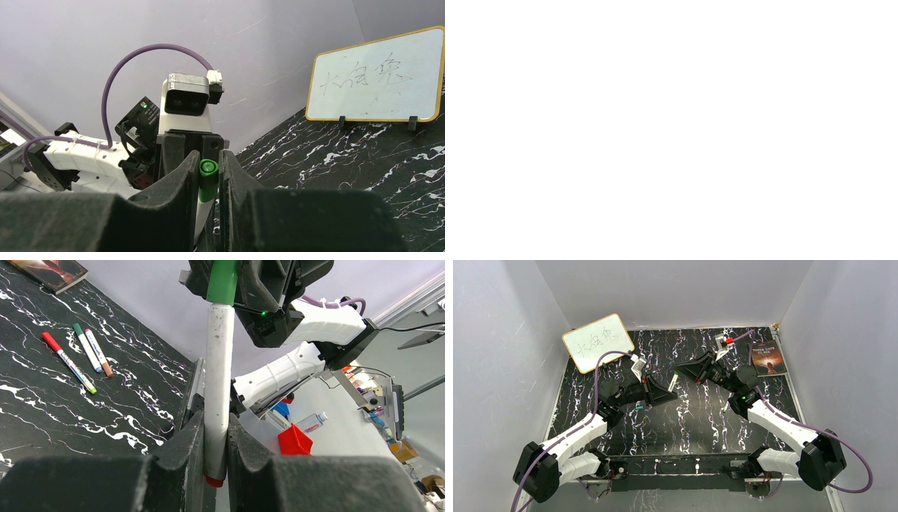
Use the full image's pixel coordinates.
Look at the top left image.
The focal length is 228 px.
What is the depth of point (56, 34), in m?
0.60
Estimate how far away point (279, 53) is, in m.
0.72
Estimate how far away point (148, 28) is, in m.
0.63
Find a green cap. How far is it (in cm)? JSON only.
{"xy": [208, 181], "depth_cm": 12.5}
